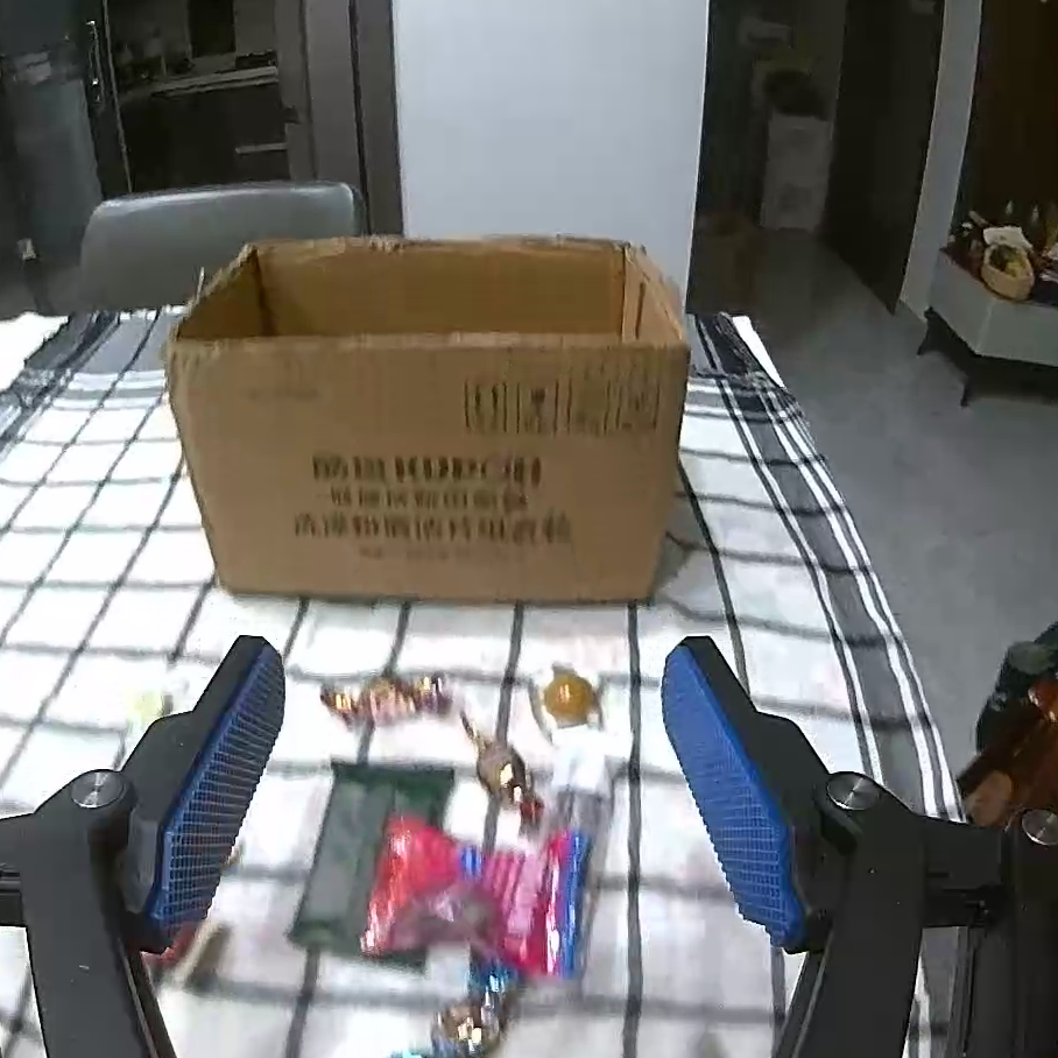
State whether the checked cloth at (x=39, y=590) lies to the right or left of the cardboard box at (x=394, y=416) as seen in the image. Left.
Is the cardboard box at (x=394, y=416) less than 30 centimeters wide from edge to edge? Yes.
Which direction on screen, down or up, brings the checked cloth at (x=39, y=590) to the cardboard box at (x=394, y=416)? Up.
